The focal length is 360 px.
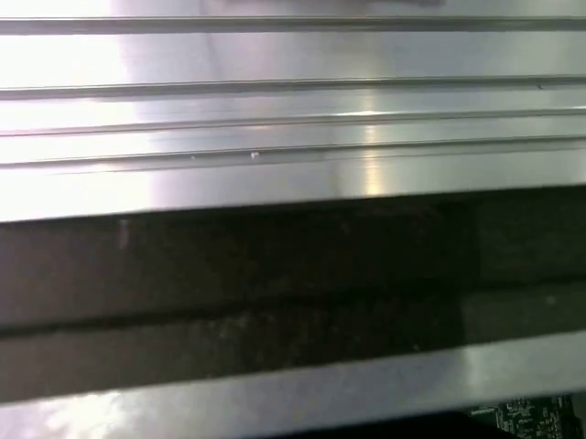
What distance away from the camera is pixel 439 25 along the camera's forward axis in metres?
0.227

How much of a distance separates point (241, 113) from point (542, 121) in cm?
19.3

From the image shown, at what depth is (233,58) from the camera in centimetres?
21.0

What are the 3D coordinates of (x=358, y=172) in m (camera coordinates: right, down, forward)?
(0.039, -0.031, 0.217)

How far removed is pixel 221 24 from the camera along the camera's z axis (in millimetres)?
210

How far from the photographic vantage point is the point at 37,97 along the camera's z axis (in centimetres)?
19.6

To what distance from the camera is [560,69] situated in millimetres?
236

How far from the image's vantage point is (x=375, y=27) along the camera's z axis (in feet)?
0.728

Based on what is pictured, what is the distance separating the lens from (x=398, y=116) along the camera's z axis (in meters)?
0.221

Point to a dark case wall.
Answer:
(274, 275)

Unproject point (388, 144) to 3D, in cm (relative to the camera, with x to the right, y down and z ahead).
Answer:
(5.8, -4.9, 22.0)

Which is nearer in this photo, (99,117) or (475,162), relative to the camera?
(99,117)

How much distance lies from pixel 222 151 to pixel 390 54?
12.0 cm

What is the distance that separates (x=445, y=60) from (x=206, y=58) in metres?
0.147

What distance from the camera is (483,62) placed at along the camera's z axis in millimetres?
229

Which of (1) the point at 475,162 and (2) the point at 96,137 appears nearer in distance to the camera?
(2) the point at 96,137

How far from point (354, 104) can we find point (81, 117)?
0.156m
